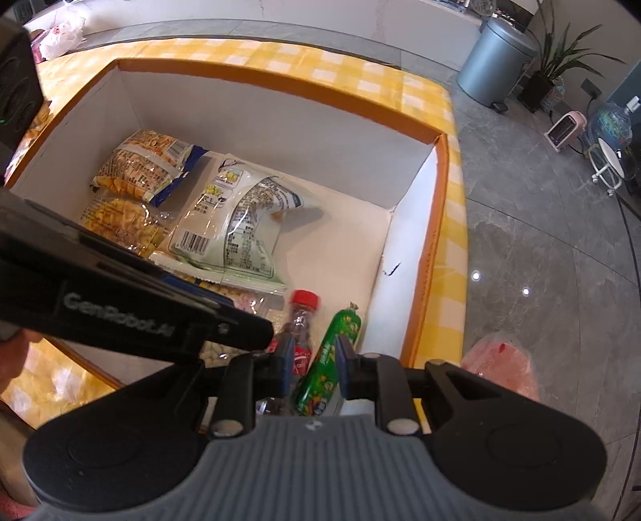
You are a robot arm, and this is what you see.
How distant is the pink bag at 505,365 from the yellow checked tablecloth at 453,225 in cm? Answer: about 30.6cm
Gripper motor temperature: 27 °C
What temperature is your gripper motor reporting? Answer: 27 °C
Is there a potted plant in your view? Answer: Yes, a potted plant with long green leaves stands near the top right.
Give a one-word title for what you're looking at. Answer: Snacks
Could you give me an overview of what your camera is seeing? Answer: My black gripper is reaching over an open box with a white interior that holds several snack packets, a red-capped bottle and a green tube-shaped package. The box sits on a yellow and white checked cloth. Beyond it is a grey tiled floor with a bin, a plant and a few other household things.
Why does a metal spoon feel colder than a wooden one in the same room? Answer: Metal conducts heat away from your hand faster than wood does, so it feels colder.
